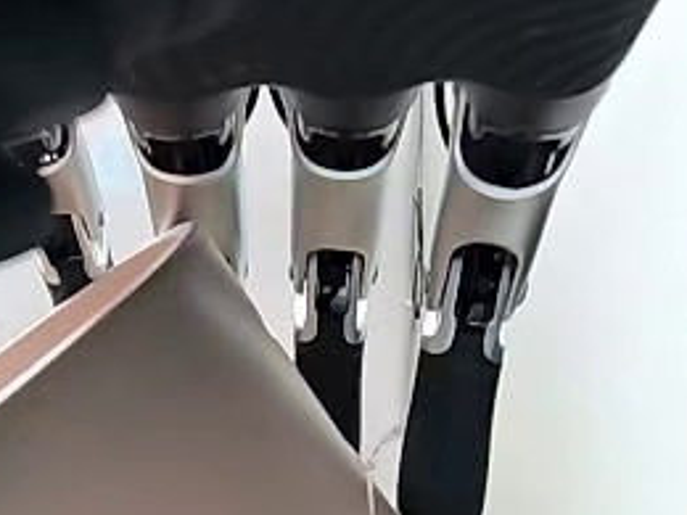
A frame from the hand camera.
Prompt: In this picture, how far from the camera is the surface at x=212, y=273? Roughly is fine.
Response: Around 11cm.

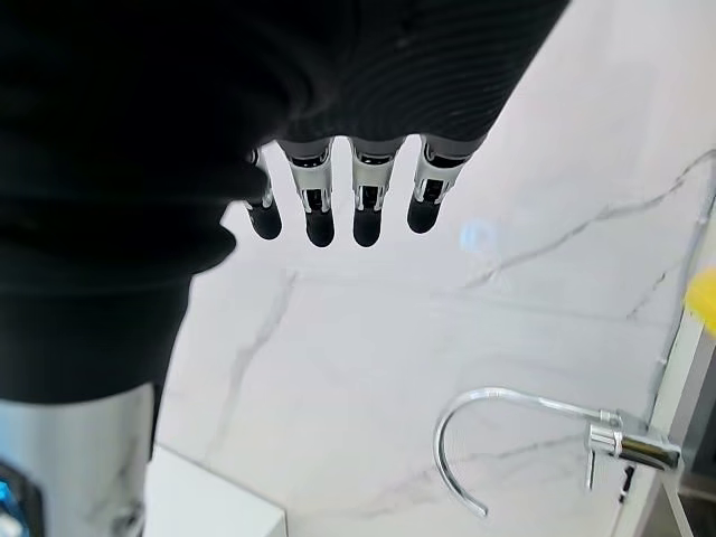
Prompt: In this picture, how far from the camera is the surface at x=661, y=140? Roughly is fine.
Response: Around 48cm.

